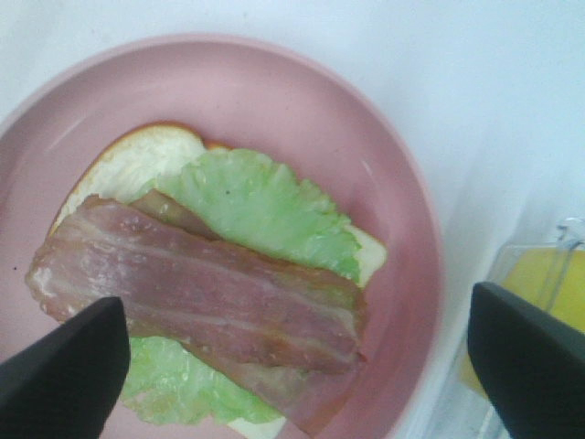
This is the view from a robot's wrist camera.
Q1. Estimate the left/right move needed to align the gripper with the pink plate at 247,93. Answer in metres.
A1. Roughly 0.019 m to the left for the pink plate at 247,93.

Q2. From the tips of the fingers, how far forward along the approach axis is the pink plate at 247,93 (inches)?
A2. Looks like 4.6 in.

